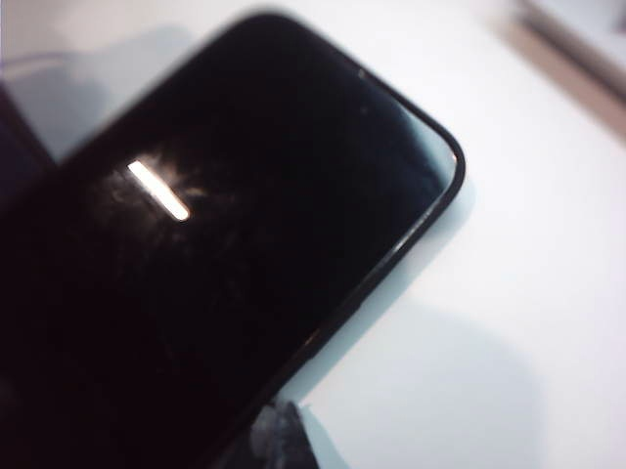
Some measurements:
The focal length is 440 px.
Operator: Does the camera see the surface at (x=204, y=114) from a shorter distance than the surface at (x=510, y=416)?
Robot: No.
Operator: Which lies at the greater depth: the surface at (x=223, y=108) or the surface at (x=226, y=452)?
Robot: The surface at (x=223, y=108).
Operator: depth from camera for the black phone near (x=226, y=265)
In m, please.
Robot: Approximately 0.118 m.
